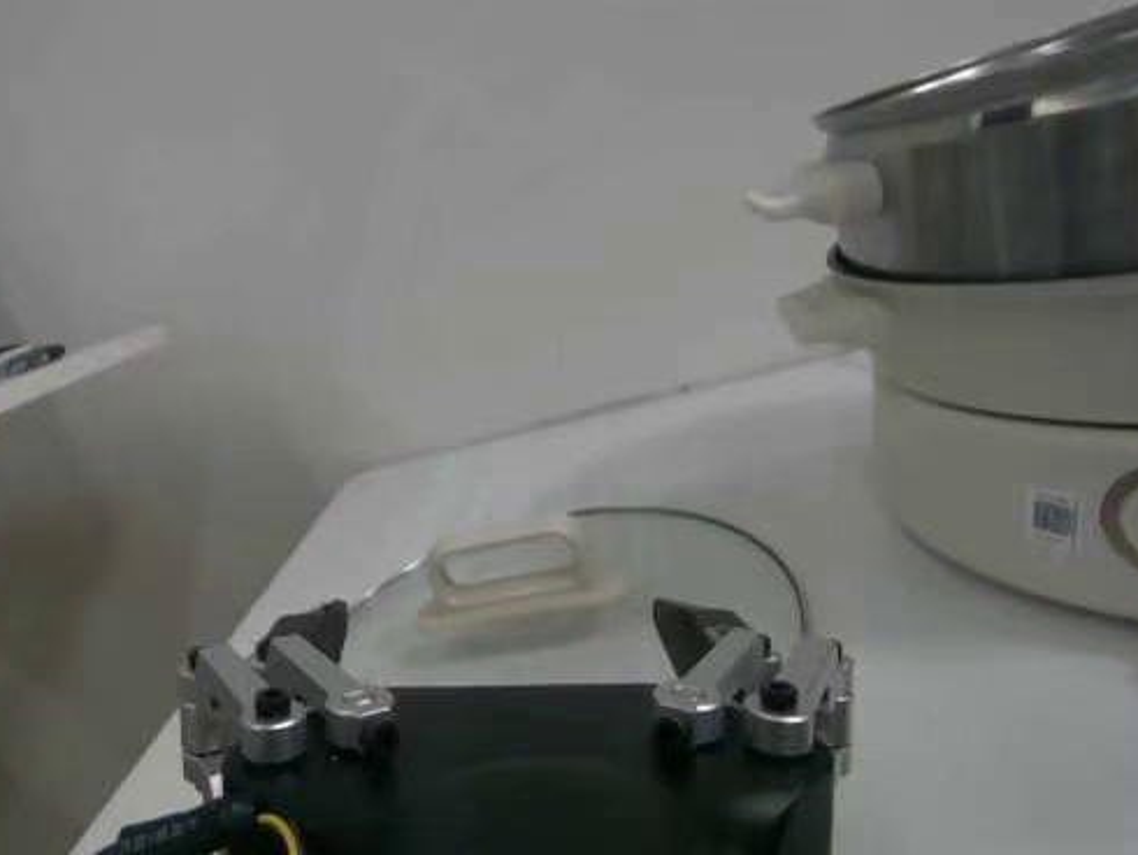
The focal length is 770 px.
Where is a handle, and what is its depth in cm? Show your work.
Pixel: (830, 194)
Opposite edges: (748, 194), (883, 194)
Span in pixels = 883 - 748 = 135 px
True span ≈ 6.3 cm
Distance from the camera = focal length · true span / span in pixels = 770 · 6.3 / 135 = 35.9 cm
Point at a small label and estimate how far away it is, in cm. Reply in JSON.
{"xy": [1050, 521], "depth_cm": 29.8}
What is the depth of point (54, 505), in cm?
89.2
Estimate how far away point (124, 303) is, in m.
0.795
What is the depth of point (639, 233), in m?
0.692
